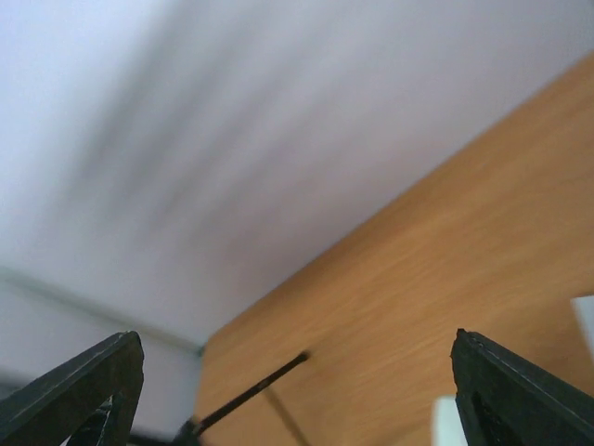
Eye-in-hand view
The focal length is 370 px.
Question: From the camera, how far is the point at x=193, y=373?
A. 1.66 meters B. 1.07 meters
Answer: B

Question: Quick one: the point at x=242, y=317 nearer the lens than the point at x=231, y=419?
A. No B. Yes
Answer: A

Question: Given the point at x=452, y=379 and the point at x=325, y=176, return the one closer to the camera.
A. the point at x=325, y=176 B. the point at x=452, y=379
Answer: B

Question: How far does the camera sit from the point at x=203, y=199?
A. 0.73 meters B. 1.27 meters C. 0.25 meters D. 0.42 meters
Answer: A

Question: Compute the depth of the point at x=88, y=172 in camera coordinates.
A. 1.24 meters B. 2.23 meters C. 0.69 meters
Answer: C

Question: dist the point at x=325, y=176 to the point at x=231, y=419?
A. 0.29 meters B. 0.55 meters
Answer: B

